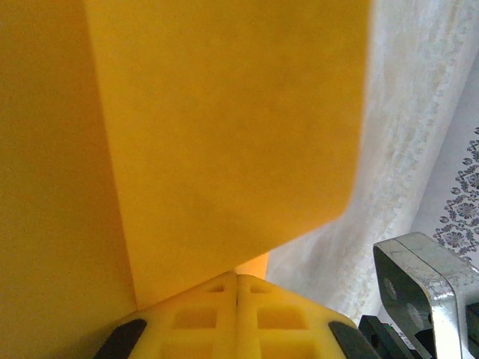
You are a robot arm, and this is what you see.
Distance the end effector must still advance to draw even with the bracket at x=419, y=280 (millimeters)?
15 mm

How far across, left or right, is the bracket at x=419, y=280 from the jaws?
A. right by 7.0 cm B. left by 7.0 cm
A

